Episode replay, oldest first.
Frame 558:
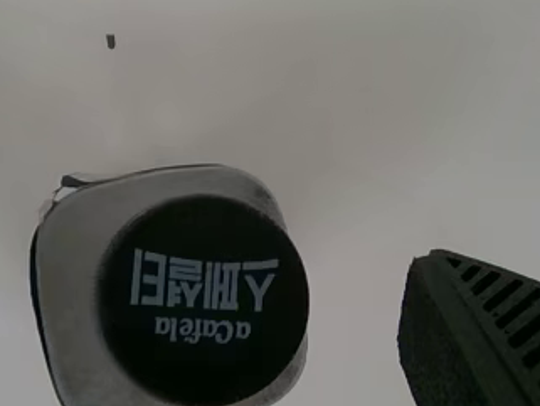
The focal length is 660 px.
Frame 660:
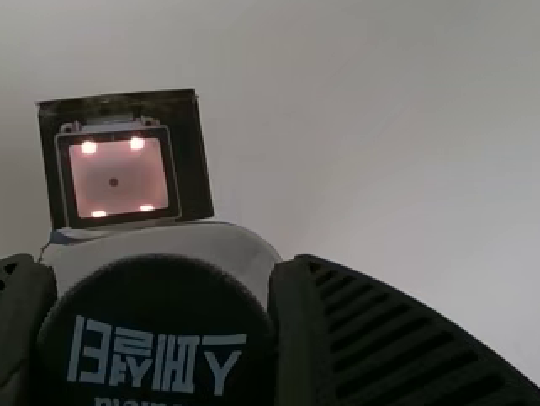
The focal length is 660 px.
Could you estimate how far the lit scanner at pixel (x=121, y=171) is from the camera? About 11 inches.
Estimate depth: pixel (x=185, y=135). About 12 inches.
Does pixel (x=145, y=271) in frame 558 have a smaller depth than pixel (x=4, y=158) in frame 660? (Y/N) Y.
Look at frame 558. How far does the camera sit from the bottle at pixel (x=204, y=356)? About 4 inches.
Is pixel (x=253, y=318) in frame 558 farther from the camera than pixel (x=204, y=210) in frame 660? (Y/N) N.
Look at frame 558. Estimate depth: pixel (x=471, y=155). About 13 inches.
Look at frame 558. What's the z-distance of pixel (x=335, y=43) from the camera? About 12 inches.
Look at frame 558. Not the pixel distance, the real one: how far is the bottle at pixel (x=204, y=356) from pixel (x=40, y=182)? About 7 inches.
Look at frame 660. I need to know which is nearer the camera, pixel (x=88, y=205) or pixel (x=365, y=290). Pixel (x=365, y=290).
